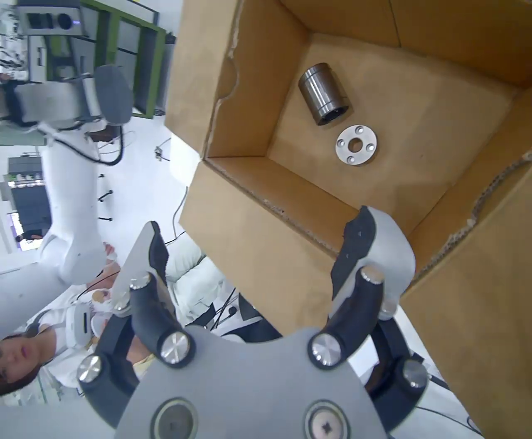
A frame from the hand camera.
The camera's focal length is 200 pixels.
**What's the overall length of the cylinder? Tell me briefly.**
The estimated length of the cylinder is 3.3 in.

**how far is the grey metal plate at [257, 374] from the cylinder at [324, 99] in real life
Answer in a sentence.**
The vector from the cylinder to the grey metal plate has a length of 12.4 in.

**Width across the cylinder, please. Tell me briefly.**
The width of the cylinder is 2.0 in.

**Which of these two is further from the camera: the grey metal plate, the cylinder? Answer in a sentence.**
Comparing the grey metal plate with the cylinder, the object at greater depth is the cylinder.

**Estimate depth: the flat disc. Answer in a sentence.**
Looking through the camera, the flat disc is about 11.6 in away.

